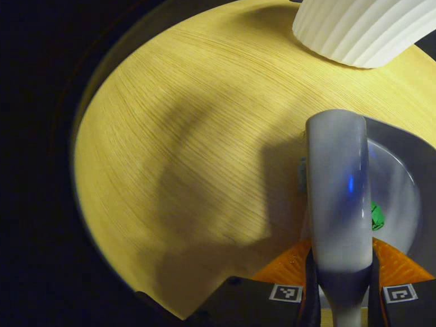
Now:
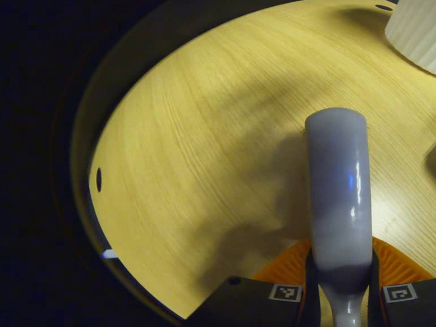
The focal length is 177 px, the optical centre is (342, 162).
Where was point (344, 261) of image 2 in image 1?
moved
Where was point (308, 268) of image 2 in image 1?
on the gripper
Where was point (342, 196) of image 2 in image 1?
moved
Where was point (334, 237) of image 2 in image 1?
moved
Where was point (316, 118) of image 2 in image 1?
moved
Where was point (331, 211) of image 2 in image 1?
moved
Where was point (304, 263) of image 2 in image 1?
on the gripper
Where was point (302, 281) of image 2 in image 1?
on the gripper
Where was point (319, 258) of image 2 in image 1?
on the gripper
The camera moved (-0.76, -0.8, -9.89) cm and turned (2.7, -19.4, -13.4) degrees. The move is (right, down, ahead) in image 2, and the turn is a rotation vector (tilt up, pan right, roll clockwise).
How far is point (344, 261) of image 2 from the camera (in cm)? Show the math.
Same point in image 1: it moved, so can't triangulate
Depth ≈ 8.1 cm
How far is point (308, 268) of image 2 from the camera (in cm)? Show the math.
Same point in image 1: it moves with the camera, so can't triangulate
Depth ≈ 8.0 cm
